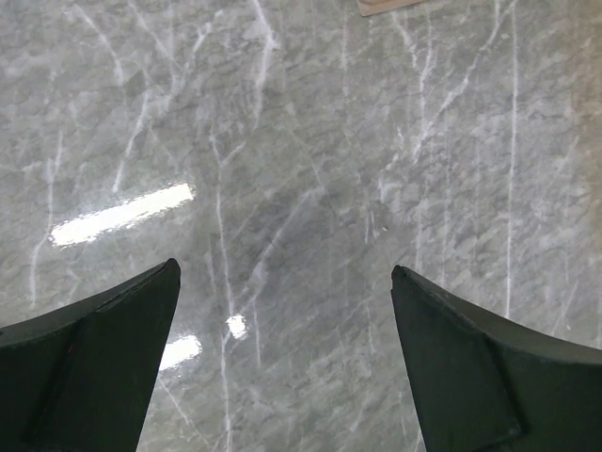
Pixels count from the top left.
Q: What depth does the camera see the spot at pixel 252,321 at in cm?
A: 31.3 centimetres
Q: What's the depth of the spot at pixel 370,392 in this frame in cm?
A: 34.1 centimetres
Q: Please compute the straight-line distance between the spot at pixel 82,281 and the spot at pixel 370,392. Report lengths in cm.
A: 26.5 centimetres
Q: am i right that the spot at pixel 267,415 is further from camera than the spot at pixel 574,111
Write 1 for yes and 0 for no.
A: 0
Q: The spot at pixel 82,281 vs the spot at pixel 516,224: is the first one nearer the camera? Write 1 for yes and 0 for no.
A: 1
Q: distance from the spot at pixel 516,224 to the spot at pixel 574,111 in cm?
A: 14.0 centimetres
